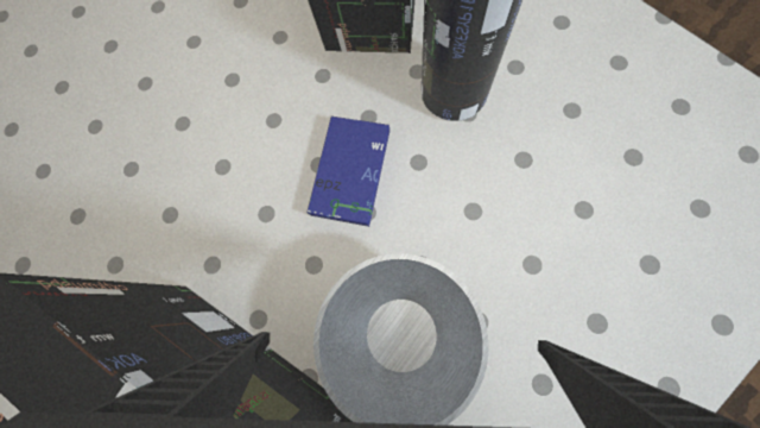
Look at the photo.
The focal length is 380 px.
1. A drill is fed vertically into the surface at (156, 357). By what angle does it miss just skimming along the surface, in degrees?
0
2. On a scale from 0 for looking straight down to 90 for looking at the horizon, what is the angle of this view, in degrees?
14
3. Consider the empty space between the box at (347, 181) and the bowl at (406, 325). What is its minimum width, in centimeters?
4.1
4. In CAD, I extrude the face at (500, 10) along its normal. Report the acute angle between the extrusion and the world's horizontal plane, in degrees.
0
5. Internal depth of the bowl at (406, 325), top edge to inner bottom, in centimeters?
4.0
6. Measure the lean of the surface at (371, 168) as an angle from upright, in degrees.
90
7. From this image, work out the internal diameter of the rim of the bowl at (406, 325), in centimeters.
9.7
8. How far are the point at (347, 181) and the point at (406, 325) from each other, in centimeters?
11.2
